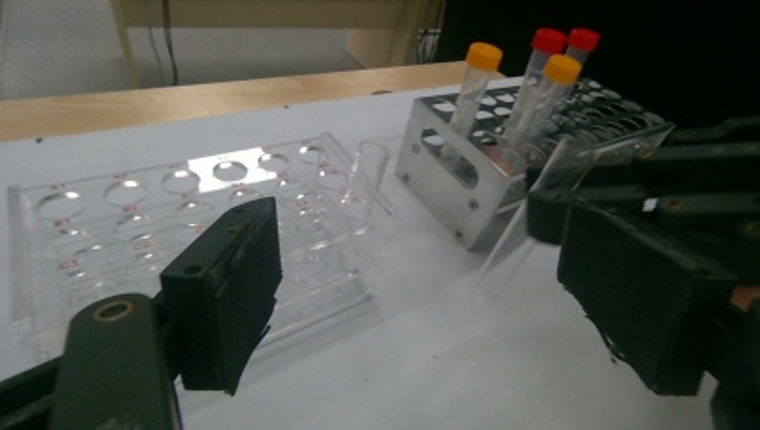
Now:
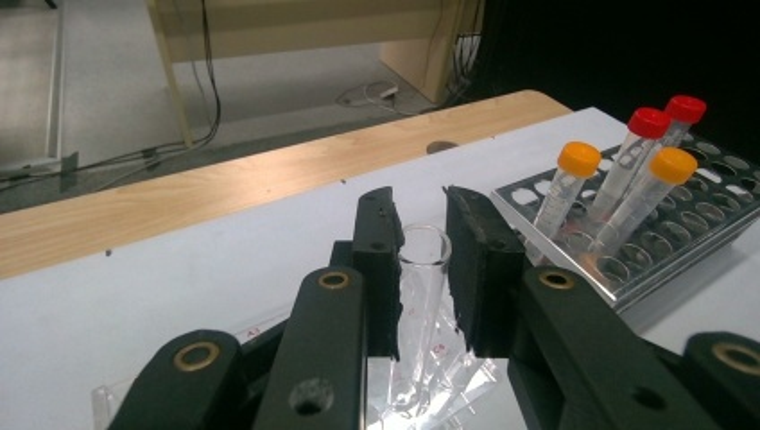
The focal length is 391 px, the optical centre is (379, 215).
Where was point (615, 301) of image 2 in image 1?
[509, 179]
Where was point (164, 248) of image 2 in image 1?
[99, 141]
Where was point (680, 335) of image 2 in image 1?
hidden
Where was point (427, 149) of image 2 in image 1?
[371, 93]
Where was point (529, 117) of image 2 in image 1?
hidden
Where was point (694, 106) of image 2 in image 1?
[589, 35]
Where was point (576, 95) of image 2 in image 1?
hidden
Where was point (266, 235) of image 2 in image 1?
[204, 140]
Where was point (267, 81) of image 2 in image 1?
[230, 61]
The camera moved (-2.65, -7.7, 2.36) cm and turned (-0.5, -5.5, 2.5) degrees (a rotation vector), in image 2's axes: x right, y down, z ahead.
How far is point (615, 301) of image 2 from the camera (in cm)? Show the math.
Same point in image 1: (509, 179)
Lens distortion: small
Corrected for the turn = (509, 179) rotated by (0.5, 5.5, -2.5) degrees = (550, 167)
Parallax in y = 167 - 301 = -134 px
Pixels from centre = 167 - 215 = -48 px
Depth = (focal length * move down - pixels from centre * move ahead) / parallax = (391 * (-7.7) - (-48) * 2.36) / (-134) = (-3010.7 - (-113.28)) / (-134) = -2897.42 / (-134) = 21.6 cm
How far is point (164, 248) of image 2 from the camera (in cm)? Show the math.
Same point in image 1: (99, 141)
Lens distortion: small
Corrected for the turn = (99, 141) rotated by (0.5, 5.5, -2.5) degrees = (149, 153)
Parallax in y = 153 - 248 = -95 px
Pixels from centre = 153 - 215 = -62 px
Depth = (focal length * move down - pixels from centre * move ahead) / parallax = (391 * (-7.7) - (-62) * 2.36) / (-95) = (-3010.7 - (-146.32)) / (-95) = -2864.38 / (-95) = 30.2 cm
